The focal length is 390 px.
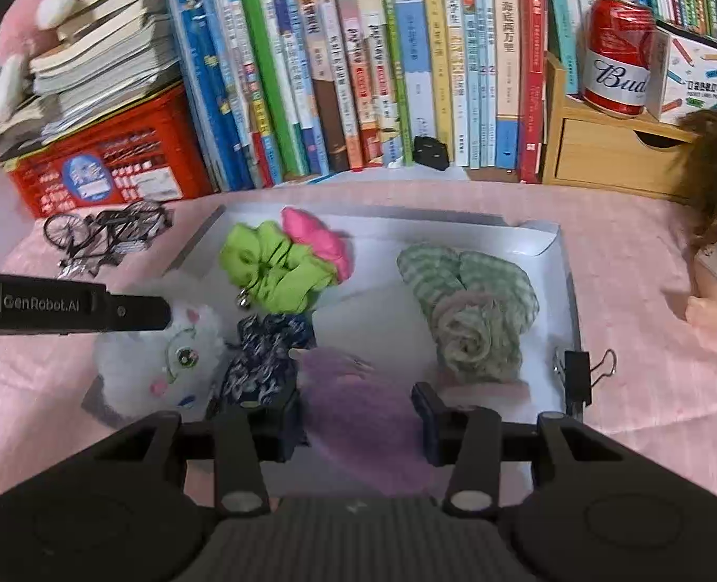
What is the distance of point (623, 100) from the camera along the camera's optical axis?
0.266 meters

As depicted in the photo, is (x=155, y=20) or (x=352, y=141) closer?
(x=155, y=20)

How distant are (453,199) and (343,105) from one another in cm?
14.8

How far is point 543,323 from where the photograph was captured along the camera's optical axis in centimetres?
23.9

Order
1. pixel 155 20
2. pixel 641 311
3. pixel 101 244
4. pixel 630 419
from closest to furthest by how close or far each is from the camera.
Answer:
1. pixel 630 419
2. pixel 641 311
3. pixel 155 20
4. pixel 101 244

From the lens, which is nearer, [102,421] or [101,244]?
[102,421]

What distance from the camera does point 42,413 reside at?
0.809 ft

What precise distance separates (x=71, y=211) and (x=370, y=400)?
1.890 ft

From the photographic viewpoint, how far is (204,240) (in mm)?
329

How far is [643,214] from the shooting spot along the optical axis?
12.27 inches

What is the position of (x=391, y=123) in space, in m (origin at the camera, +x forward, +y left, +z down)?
(0.386, -0.035, -0.176)

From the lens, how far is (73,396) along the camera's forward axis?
257 mm

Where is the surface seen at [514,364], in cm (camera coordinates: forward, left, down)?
(17.4, -7.4, 3.4)

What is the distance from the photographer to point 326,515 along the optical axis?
0.174 feet

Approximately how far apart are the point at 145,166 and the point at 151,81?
4.81 inches

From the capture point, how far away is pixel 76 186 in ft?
1.427

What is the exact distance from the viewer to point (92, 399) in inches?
8.41

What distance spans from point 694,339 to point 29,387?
22.38 inches

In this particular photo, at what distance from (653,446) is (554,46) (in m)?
0.354

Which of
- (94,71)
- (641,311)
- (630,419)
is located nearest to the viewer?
(630,419)

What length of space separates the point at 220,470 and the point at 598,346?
25.4 centimetres

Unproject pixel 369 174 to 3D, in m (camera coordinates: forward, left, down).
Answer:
(0.421, -0.012, -0.129)

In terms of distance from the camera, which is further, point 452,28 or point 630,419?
point 452,28
